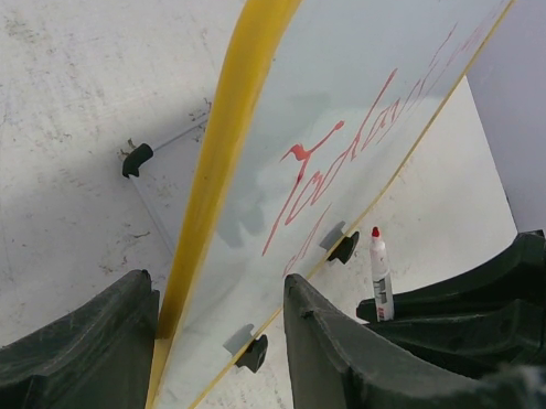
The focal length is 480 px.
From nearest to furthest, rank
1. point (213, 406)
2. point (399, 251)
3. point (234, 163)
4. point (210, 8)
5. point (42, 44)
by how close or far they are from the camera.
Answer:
point (234, 163), point (42, 44), point (213, 406), point (210, 8), point (399, 251)

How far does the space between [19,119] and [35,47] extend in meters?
0.048

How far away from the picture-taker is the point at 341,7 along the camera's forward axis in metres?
0.096

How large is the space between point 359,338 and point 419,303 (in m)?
0.212

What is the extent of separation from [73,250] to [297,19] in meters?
0.236

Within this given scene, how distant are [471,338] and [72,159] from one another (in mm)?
246

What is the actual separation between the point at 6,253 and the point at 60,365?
0.208 metres

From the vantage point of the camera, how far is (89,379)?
0.080m

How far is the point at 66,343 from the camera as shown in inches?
3.29

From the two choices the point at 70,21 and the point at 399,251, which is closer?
the point at 70,21

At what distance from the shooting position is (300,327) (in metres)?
0.106

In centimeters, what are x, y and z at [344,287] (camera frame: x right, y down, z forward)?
(6.6, 7.8, 45.2)

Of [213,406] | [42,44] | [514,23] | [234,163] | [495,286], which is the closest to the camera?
[234,163]

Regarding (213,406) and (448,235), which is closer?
(213,406)

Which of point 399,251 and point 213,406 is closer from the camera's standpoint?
point 213,406

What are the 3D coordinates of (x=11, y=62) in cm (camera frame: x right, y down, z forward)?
(-15.3, -8.3, 27.0)

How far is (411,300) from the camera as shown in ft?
0.964

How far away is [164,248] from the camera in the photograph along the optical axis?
1.053 ft

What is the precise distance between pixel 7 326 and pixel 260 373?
0.190 metres

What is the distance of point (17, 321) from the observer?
24.5 centimetres

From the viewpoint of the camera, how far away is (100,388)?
8.6 cm

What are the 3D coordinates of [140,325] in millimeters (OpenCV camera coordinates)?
(-34, 32, 120)

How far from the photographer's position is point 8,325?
0.793 feet
